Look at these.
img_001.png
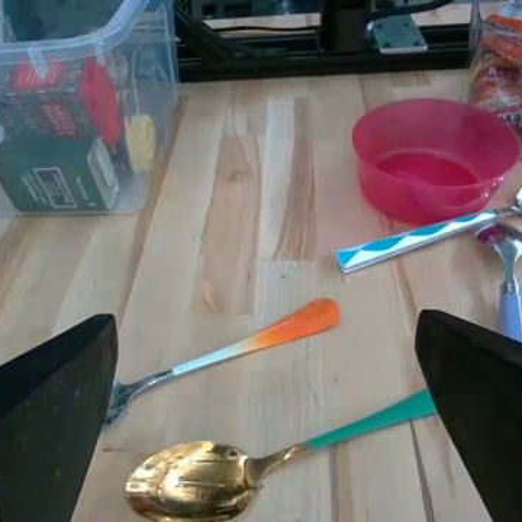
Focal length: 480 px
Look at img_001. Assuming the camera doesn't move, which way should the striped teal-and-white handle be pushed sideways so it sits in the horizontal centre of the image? left
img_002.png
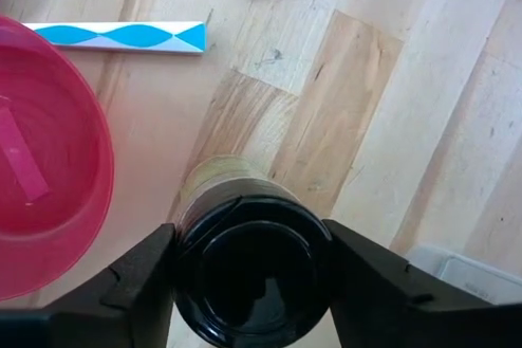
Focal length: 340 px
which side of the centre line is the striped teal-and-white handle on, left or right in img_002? left
